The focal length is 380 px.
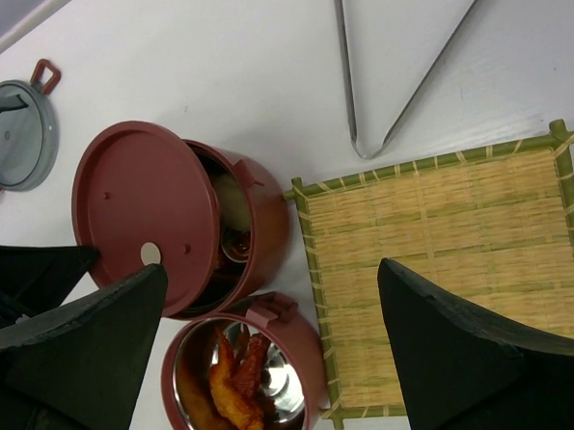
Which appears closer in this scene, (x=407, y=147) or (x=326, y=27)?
(x=407, y=147)

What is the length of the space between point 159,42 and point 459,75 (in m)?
0.308

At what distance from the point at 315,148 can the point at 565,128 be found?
189 mm

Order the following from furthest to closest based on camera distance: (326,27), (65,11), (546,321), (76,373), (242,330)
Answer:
(65,11) > (242,330) > (326,27) > (546,321) > (76,373)

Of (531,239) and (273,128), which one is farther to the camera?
(273,128)

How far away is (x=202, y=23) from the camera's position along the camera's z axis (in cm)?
39.5

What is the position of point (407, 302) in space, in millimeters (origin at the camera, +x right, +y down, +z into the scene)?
(37, 27, 116)

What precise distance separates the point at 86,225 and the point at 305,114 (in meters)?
0.214

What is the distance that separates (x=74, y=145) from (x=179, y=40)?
18.9cm

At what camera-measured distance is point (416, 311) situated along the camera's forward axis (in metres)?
0.109

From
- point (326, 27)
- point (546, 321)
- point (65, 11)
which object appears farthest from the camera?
point (65, 11)

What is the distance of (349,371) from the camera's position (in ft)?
1.098

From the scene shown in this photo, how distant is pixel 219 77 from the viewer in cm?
38.9

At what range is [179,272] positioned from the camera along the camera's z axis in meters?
0.281

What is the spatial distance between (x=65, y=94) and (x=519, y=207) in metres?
0.509

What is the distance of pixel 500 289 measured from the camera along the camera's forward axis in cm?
29.6

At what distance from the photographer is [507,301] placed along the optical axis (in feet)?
0.963

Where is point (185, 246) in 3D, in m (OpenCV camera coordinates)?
(-0.073, 0.023, 0.275)

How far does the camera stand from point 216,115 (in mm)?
392

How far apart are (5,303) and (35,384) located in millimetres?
203

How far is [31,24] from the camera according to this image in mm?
493

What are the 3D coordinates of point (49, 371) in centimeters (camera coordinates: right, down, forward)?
(-4.8, 3.2, 7.6)

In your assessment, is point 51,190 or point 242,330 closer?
point 242,330
